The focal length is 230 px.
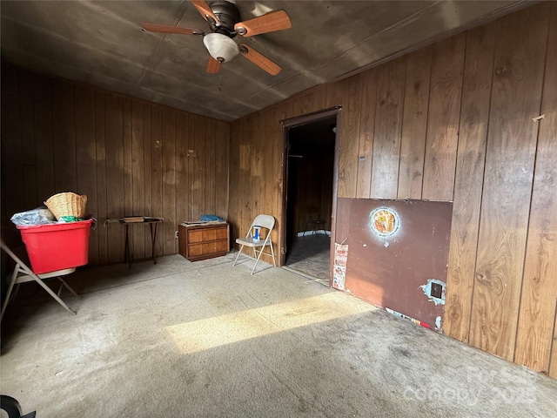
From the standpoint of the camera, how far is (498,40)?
1523mm

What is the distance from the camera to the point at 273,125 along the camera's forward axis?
333cm

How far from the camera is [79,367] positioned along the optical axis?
1.35 m

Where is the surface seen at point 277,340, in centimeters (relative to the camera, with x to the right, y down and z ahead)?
(-1, 96, 164)

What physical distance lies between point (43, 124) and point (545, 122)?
460cm

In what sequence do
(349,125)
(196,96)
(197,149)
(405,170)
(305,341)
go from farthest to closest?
(197,149)
(196,96)
(349,125)
(405,170)
(305,341)

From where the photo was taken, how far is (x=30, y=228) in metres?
1.64

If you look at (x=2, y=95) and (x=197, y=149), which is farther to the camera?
(x=197, y=149)

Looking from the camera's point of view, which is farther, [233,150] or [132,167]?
[233,150]

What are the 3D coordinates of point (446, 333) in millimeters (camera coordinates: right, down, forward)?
(1312, 966, 1755)

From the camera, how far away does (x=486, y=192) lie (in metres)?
1.57

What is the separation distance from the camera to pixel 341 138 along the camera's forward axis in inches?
96.2

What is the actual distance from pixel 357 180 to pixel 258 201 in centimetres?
173

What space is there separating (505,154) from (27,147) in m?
4.51

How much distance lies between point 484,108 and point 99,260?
14.5 ft

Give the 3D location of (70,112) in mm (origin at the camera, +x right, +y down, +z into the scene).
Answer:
(-2589, -1199, 2811)

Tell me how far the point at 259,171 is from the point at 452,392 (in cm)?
311

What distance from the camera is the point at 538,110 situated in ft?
4.57

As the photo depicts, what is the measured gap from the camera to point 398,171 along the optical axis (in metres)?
2.02

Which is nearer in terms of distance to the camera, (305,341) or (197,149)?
(305,341)

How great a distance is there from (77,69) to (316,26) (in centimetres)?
261

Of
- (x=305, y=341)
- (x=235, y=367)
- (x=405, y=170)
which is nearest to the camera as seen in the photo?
(x=235, y=367)

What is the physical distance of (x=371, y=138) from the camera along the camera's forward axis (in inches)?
86.7
